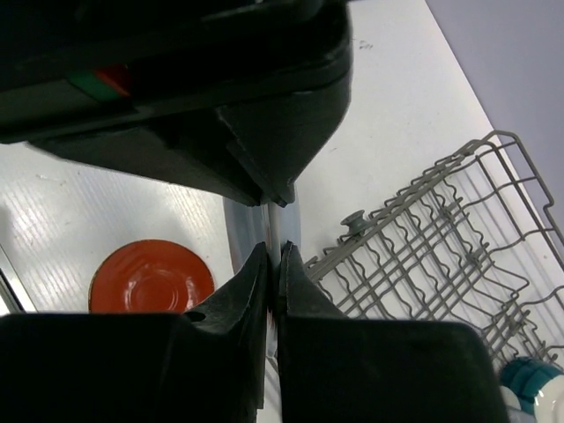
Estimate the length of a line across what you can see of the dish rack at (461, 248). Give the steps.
True size ≈ 30.1 cm
Edge pixels: (403, 189), (506, 361)
Apparent size = √((506 - 403)² + (361 - 189)²) = 200 px
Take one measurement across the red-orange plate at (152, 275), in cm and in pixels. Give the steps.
True size ≈ 11.2 cm
Edge pixels: (94, 276), (211, 276)
Apparent size = 211 - 94 = 117 px
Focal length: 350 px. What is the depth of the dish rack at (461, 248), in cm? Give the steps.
Depth = focal length · true size / apparent size = 350 · 30.1 / 200 = 52.7 cm
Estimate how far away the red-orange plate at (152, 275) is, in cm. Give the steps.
Depth = focal length · true size / apparent size = 350 · 11.2 / 117 = 33.5 cm
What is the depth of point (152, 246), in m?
0.36
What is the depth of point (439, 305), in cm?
48.5
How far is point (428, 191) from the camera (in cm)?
51.2
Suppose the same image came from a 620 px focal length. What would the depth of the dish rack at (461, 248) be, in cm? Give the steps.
Depth = focal length · true size / apparent size = 620 · 30.1 / 200 = 93.3 cm
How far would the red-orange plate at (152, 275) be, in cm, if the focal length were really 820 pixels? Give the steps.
Depth = focal length · true size / apparent size = 820 · 11.2 / 117 = 78.5 cm
